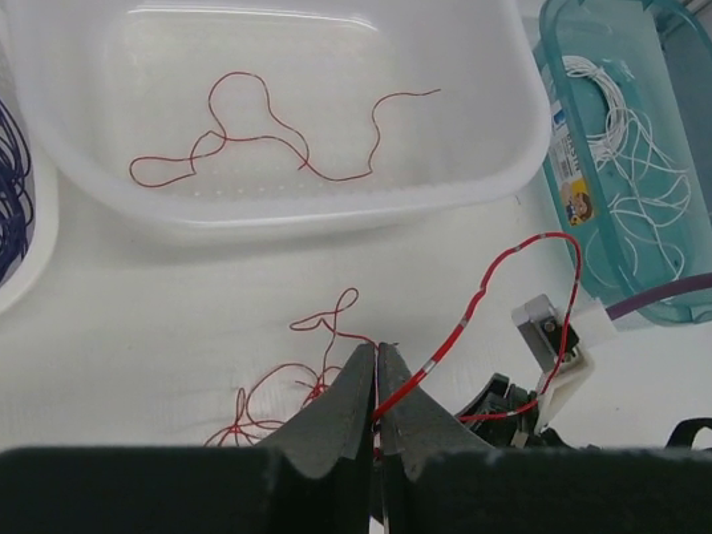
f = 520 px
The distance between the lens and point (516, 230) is fifty-four centimetres.
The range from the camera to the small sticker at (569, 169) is fifty-two centimetres.
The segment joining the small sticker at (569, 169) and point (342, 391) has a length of forty-eight centimetres.
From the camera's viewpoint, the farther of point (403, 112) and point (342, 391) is point (403, 112).
